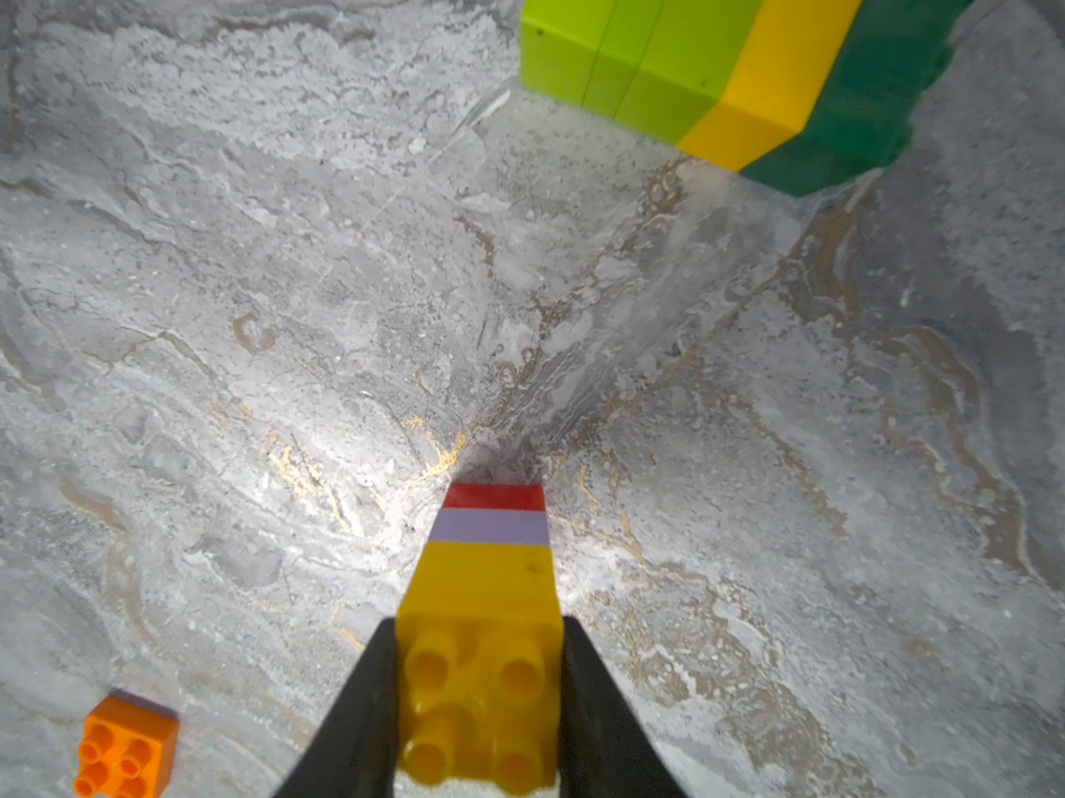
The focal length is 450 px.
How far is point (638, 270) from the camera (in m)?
0.131
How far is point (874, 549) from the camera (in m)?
0.140
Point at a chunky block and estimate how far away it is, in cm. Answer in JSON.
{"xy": [797, 34], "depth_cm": 9.0}
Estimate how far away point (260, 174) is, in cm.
13.4
